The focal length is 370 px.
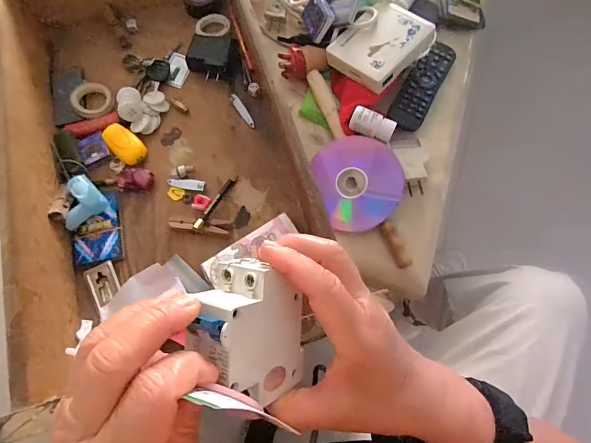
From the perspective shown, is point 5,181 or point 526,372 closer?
point 5,181

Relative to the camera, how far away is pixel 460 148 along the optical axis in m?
1.199

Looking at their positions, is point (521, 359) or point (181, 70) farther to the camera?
point (181, 70)

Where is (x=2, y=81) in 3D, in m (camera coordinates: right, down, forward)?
(-0.313, -0.149, 0.397)

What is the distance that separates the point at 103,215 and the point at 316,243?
31.9 cm

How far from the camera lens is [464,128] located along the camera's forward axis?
1.196 meters

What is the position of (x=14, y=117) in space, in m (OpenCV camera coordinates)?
(-0.298, -0.110, 0.394)

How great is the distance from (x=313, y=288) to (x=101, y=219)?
334mm

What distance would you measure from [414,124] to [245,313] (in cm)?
36.5

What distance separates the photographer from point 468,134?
3.910 feet

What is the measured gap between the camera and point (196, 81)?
493 mm

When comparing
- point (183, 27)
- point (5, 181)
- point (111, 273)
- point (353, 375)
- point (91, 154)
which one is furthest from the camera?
point (183, 27)

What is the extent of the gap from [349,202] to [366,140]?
3.12 inches

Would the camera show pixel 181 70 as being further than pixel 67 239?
Yes

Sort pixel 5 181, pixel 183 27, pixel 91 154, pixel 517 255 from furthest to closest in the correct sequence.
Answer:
1. pixel 517 255
2. pixel 183 27
3. pixel 91 154
4. pixel 5 181

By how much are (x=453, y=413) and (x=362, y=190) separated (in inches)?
10.35

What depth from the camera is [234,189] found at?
44.3cm

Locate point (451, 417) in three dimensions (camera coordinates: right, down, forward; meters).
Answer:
(0.093, 0.117, 0.222)

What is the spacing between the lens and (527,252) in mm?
937

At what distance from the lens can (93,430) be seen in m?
0.149

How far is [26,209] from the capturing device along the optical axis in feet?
1.203

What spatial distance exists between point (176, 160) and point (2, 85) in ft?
0.626

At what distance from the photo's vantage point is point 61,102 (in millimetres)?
490
